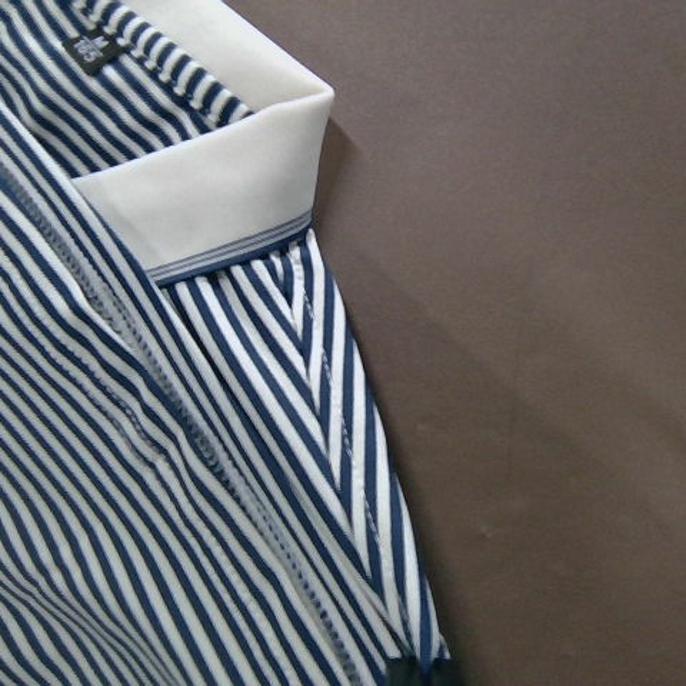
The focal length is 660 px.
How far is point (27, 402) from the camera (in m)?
0.198
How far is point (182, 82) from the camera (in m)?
0.202
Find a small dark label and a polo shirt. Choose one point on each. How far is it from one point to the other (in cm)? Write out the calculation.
Small dark label: at (95, 49), depth ≈ 20.6 cm
Polo shirt: at (155, 499), depth ≈ 19.2 cm
Difference across the image ≈ 13.9 cm
Depth difference = 20.6 - 19.2 = 1.4 cm
Total distance = √(difference across the image² + depth difference²) = √(13.9² + 1.4²) = 14.0 cm
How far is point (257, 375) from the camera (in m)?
0.189
